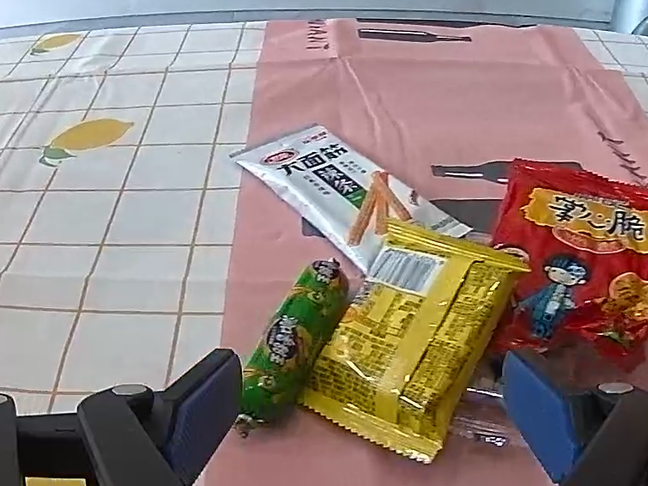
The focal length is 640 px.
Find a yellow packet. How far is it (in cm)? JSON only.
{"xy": [413, 331], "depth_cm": 23.5}
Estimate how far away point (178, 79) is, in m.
0.454
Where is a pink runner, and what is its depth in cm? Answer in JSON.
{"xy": [456, 99], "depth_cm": 45.3}
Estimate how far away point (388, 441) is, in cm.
21.9
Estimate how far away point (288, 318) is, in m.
0.253
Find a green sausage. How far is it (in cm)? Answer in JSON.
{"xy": [293, 339], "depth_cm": 24.4}
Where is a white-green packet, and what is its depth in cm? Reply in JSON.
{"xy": [318, 176], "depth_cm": 35.0}
